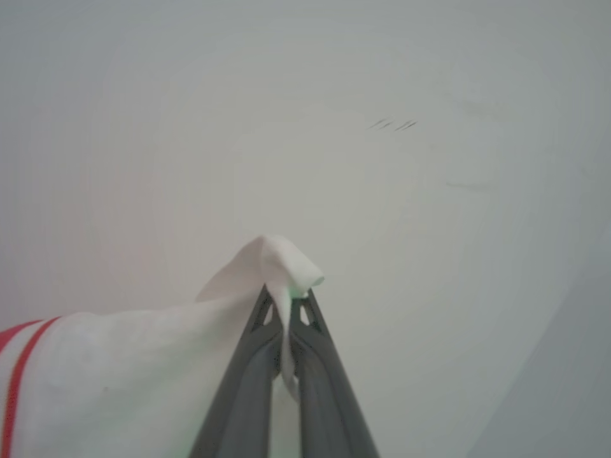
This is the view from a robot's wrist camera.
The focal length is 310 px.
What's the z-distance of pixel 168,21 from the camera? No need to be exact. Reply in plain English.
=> Depth: 323 mm.
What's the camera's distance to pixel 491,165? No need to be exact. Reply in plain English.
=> It's 325 mm away.
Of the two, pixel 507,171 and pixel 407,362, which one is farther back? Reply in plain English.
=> Pixel 507,171, by depth.
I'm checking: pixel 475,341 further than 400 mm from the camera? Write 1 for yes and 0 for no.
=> 0
